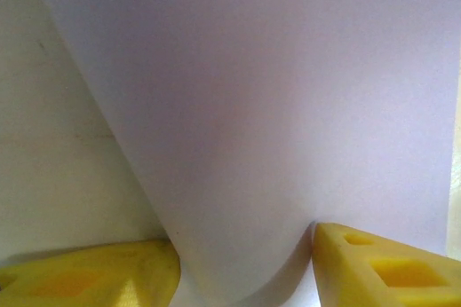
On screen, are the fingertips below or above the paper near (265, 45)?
Below.
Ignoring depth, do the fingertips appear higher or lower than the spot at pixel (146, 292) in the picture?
Higher.
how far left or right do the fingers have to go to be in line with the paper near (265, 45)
Right: 0.7 cm.
